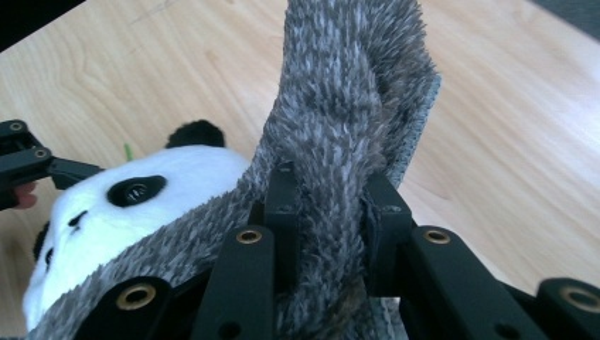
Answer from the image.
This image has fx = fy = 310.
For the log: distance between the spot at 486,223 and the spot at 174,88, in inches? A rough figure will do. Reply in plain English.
About 11 in apart.
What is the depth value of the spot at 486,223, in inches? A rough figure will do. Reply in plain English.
The camera is 8 in from the spot at 486,223.
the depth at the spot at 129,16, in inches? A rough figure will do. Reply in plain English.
Close to 13 in.
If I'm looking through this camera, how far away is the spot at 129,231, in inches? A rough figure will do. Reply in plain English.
Its depth is about 5 in.
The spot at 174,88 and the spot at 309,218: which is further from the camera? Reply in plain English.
Looks like the spot at 174,88.
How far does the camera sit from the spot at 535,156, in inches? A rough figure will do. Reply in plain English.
Roughly 9 in.
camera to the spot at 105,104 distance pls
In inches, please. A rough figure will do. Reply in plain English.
I'd estimate 11 in.
